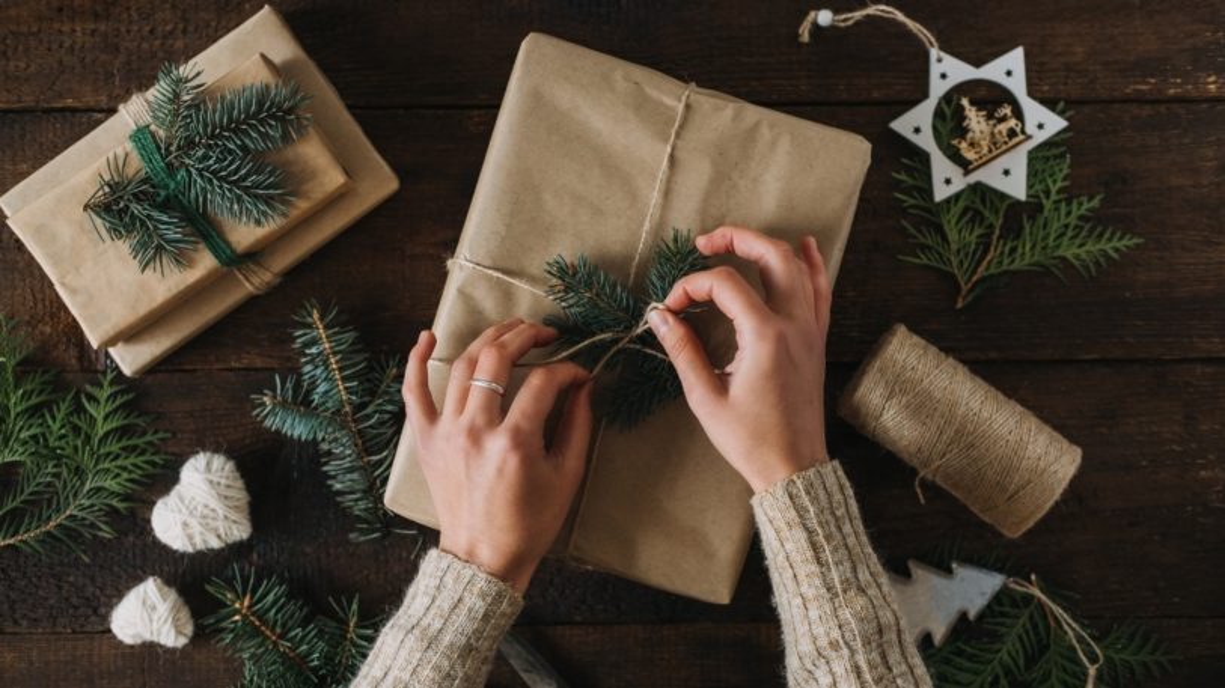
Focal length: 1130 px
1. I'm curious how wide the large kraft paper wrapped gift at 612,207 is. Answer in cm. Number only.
20.9
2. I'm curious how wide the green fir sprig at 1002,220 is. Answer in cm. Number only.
13.0
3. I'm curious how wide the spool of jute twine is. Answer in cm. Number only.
7.5
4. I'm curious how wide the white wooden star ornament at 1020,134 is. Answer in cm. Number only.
10.5
